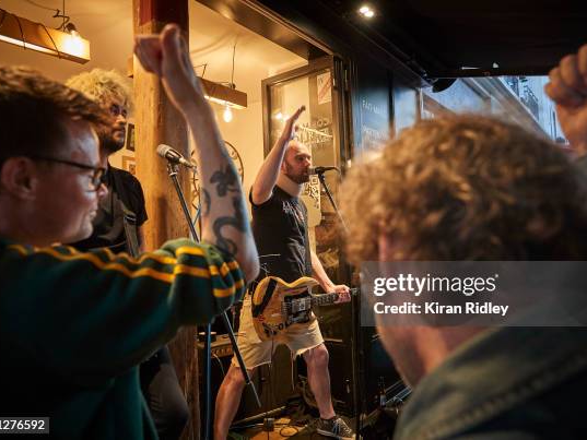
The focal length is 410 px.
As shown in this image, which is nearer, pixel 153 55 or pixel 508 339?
pixel 508 339

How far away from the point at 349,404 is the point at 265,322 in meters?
1.25

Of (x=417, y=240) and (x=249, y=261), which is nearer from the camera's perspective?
(x=417, y=240)

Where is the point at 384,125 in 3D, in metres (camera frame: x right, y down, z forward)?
(0.87, -0.91, 3.88)

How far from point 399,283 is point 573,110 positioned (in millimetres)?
641

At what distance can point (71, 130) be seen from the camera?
808 millimetres

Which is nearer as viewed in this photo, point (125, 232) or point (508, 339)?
point (508, 339)

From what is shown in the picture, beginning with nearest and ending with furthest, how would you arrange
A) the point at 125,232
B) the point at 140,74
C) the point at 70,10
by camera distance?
1. the point at 125,232
2. the point at 140,74
3. the point at 70,10

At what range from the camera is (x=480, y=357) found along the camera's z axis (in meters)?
0.41

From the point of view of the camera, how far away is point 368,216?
581 mm

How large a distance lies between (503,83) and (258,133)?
3956 millimetres

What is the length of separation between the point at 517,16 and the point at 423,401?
3.04 metres

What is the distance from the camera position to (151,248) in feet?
6.91

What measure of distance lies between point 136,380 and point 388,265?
547mm

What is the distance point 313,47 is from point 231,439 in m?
3.09

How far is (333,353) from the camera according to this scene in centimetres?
336

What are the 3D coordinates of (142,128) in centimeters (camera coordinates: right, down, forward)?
(-78, -48, 213)

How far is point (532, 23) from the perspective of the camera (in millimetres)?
2695

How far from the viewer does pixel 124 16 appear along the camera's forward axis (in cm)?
331

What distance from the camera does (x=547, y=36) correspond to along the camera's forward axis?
2.84 m

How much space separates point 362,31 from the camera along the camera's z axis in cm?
349

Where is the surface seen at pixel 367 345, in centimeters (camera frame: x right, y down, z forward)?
(61, 103, 333)

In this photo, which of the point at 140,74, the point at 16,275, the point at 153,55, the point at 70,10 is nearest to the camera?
the point at 16,275
